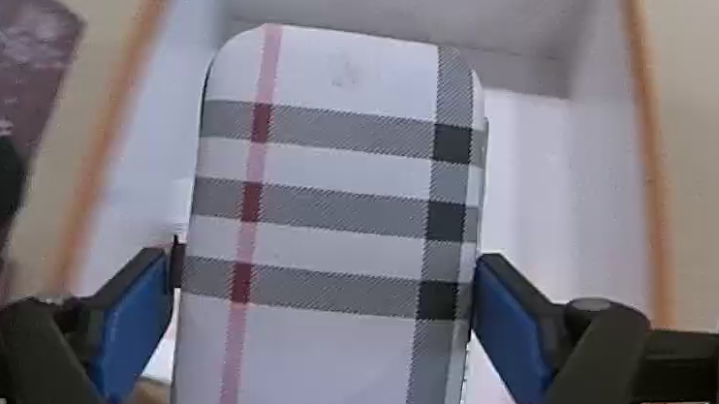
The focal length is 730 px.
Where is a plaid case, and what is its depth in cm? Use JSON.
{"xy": [344, 147], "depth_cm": 13.4}
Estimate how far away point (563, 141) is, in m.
0.410
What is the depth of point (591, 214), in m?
0.351
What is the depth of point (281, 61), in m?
0.138
